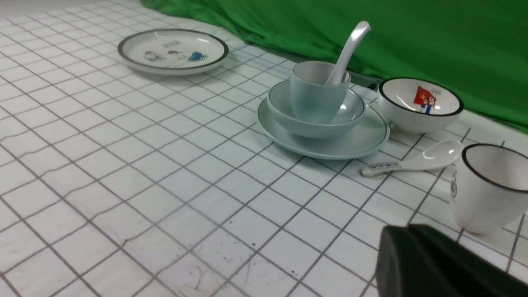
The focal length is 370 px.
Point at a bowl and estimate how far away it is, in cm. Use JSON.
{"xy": [424, 104], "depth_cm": 56.4}
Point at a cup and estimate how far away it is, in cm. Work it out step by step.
Location: (318, 98)
Endpoints: (291, 85), (344, 98)
Size in the image = √((344 - 291)² + (98 - 85)²) = 55 px
Actual size ≈ 6.8 cm
Distance from the camera = focal length · actual size / size in the image = 370 · 6.8 / 55 = 45.7 cm
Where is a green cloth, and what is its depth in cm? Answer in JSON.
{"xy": [451, 42], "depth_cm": 59.5}
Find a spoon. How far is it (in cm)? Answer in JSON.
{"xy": [440, 155], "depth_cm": 47.8}
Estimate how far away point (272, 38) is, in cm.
75.1
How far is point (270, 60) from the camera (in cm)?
70.6
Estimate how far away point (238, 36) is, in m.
0.787
